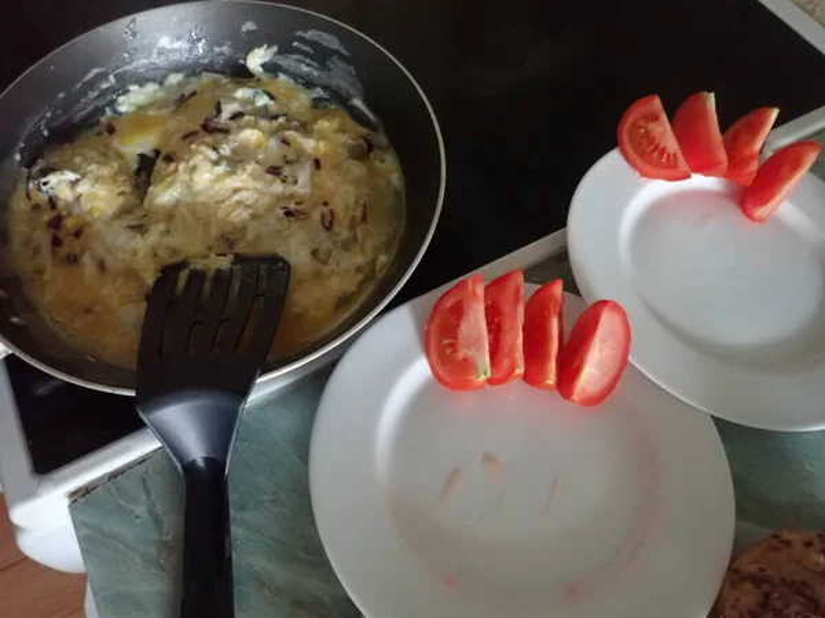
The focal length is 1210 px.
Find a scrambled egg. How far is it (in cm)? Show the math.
Pixel: (205, 206)
Opposite edges: (10, 236), (400, 176)
Size in pixels = √((400 − 10)² + (236 − 176)²) = 395 px
Real size ≈ 24.4 cm
Distance from the camera = focal length × real size ÷ size in pixels = 1210 × 24.4 ÷ 395 = 74.7 cm
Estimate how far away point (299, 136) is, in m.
0.78
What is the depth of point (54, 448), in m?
0.65
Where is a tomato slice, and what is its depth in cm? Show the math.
Pixel: (505, 327)
Opposite edges: (503, 383), (506, 273)
Size in pixels = √((506 − 503)² + (383 − 273)²) = 110 px
Real size ≈ 5.8 cm
Distance from the camera = focal length × real size ÷ size in pixels = 1210 × 5.8 ÷ 110 = 63.8 cm
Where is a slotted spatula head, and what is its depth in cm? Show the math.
Pixel: (211, 327)
Opposite edges: (136, 390), (288, 262)
Size in pixels = √((288 − 136)² + (390 − 262)²) = 199 px
Real size ≈ 10.7 cm
Distance from the camera = focal length × real size ÷ size in pixels = 1210 × 10.7 ÷ 199 = 65.1 cm
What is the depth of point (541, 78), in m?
0.85
